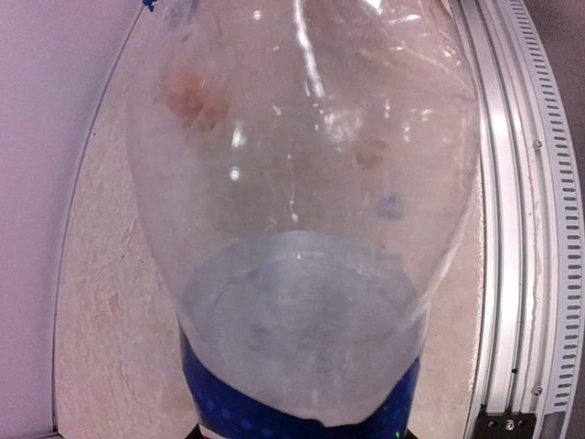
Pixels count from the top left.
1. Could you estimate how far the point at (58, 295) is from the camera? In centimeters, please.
around 51.2 centimeters
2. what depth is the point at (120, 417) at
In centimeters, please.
around 40.1 centimeters
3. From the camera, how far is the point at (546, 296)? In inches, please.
around 10.3 inches
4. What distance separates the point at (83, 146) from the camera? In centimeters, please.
around 59.8 centimeters
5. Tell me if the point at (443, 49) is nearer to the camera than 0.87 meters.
yep
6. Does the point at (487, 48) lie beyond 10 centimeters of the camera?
yep
